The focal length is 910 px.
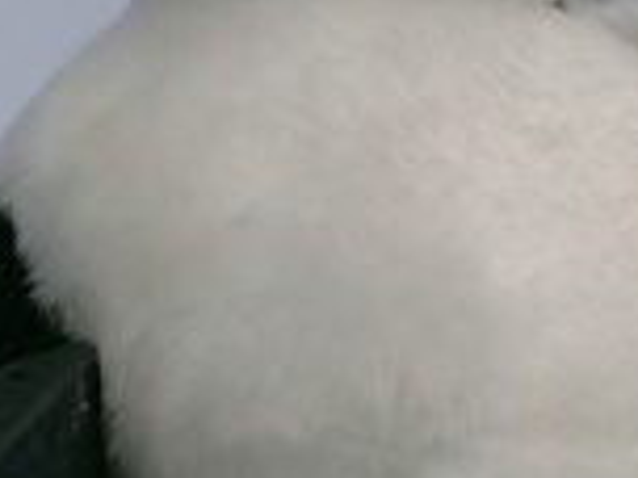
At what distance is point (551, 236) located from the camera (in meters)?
0.092

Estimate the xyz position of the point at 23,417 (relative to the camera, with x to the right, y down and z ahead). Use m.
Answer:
(-0.026, 0.016, 0.080)

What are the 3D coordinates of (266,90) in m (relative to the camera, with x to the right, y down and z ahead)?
(-0.007, -0.019, 0.123)

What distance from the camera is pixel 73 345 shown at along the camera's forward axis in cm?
9.9

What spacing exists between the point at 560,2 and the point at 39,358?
0.219 ft

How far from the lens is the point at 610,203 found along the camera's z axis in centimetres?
9.4

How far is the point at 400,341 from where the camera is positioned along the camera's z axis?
89 millimetres

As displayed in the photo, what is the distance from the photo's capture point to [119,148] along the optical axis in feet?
0.343

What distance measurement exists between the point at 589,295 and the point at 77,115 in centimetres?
6.3

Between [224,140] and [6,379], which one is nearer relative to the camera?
[6,379]

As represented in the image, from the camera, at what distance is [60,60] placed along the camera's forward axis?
0.907 ft

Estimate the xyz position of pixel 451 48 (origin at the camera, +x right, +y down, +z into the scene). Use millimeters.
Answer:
(14, -20, 100)

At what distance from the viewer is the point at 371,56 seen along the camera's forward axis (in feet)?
0.368

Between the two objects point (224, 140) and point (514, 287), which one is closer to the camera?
point (514, 287)

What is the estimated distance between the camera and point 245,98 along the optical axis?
0.403ft

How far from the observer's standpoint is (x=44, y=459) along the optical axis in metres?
0.081

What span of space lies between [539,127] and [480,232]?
0.54 inches

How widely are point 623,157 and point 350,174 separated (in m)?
0.029

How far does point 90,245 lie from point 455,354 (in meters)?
0.042

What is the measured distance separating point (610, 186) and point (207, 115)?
51 mm
